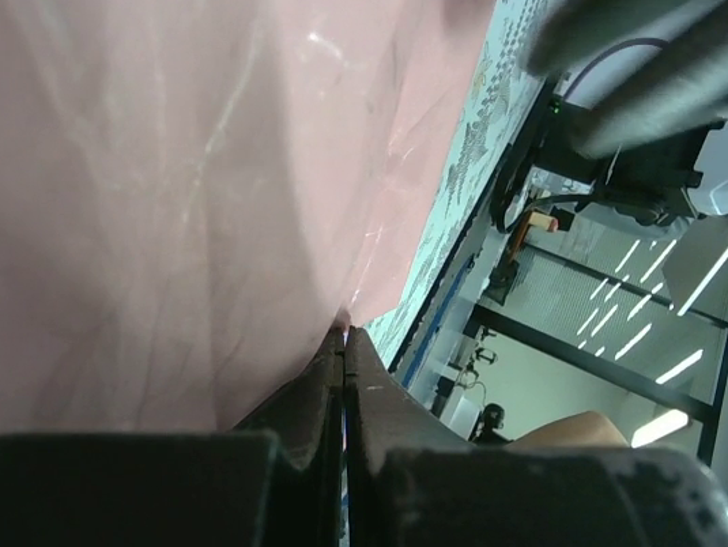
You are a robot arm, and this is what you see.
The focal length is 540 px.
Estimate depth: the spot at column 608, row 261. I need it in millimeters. 4024
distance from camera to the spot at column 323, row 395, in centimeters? 9.4
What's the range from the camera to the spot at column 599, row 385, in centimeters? 405.1
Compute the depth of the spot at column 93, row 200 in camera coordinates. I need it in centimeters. 5.5
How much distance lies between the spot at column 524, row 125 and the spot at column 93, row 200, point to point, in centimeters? 44.3
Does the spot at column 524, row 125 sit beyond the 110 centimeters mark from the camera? No
